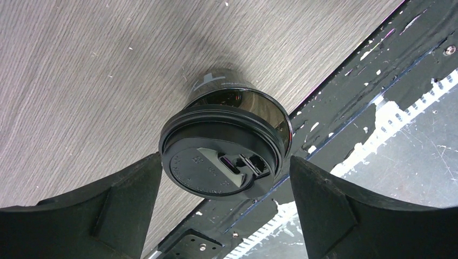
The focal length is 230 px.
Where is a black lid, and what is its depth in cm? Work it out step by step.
Pixel: (221, 148)
Endpoints: (159, 143), (282, 162)
Span in the image = √((282 − 159)² + (162 − 143)²) = 124 px
Actual span ≈ 8.3 cm
Distance = focal length × actual span / span in the image = 230 × 8.3 / 124 = 15.4 cm
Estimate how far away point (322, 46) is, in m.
0.23
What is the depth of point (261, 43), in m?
0.22
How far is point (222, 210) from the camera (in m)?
0.34
